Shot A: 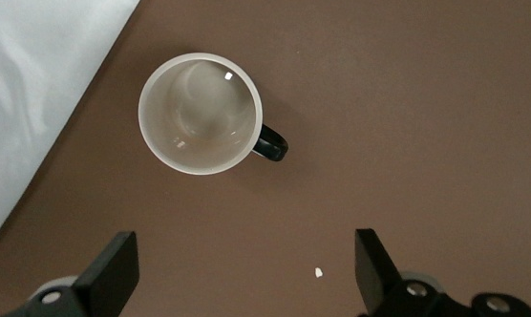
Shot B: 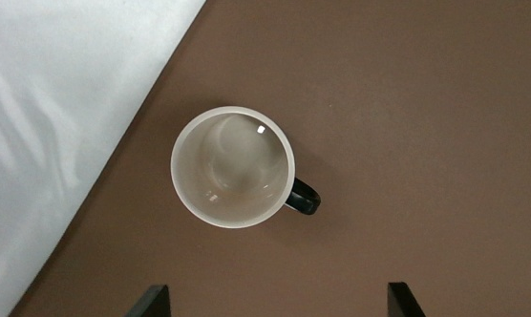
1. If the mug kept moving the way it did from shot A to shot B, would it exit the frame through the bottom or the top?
the bottom
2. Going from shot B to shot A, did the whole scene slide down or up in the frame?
up
